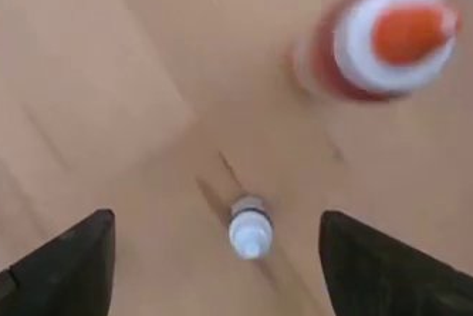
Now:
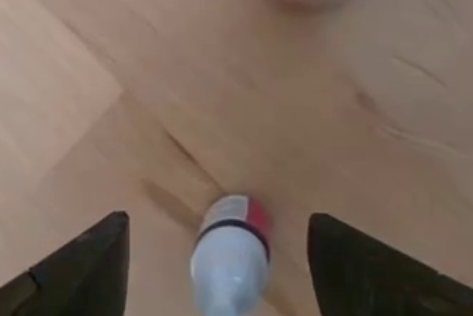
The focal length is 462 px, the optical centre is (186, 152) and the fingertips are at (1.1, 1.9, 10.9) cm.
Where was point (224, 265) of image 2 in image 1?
[250, 236]
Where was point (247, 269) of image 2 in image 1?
[264, 239]
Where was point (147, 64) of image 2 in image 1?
[213, 107]
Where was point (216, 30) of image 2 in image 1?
[260, 97]
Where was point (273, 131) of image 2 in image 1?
[282, 162]
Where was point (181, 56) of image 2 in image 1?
[235, 107]
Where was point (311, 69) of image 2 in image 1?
[311, 132]
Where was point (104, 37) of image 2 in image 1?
[190, 85]
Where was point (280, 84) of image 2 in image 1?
[291, 137]
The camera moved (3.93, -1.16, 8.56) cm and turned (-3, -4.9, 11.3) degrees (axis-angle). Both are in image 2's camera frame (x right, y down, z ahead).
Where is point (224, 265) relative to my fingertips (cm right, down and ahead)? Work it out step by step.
Match in image 1: (250, 236)
Lens distortion: small
Corrected for the turn = (250, 236) rotated by (3, 4.9, -11.3) degrees = (303, 194)
Parallax in x = 303 − 224 = 79 px
Pixels from centre = 303 − 186 = 117 px
Depth = (focal length × move right − pixels from centre × move ahead) / parallax = (462 × 3.93 − 117 × 8.56) / 79 = (1815.66 − 1001.52) / 79 = 814.14 / 79 = 10.3 cm
Right of the camera = (x − centre x) × depth / focal length = (224 − 186) × 10.3 / 462 = 0.8 cm
Down from the camera = (y − centre y) × depth / focal length = (265 − 152) × 10.3 / 462 = 2.5 cm
Offset = (right, down, depth) − fingertips = (0.8, 2.5, 10.3) − (1.1, 1.9, 10.9) = (-0.3, 0.6, -0.6) cm
Would closing now pinch that exact spot? yes
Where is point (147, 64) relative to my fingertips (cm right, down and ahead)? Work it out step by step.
Match in image 1: (213, 107)
Lens distortion: small
Corrected for the turn = (213, 107) rotated by (3, 4.9, -11.3) degrees = (241, 74)
Parallax in x = 241 − 147 = 94 px
Pixels from centre = 241 − 186 = 55 px
Depth = (focal length × move right − pixels from centre × move ahead) / parallax = (462 × 3.93 − 55 × 8.56) / 94 = (1815.66 − 470.8) / 94 = 1344.86 / 94 = 14.3 cm
Right of the camera = (x − centre x) × depth / focal length = (147 − 186) × 14.3 / 462 = -1.2 cm
Down from the camera = (y − centre y) × depth / focal length = (64 − 152) × 14.3 / 462 = -2.7 cm
Offset = (right, down, depth) − fingertips = (-1.2, -2.7, 14.3) − (1.1, 1.9, 10.9) = (-2.3, -4.6, 3.4) cm
Would closing now pinch that exact spot? no
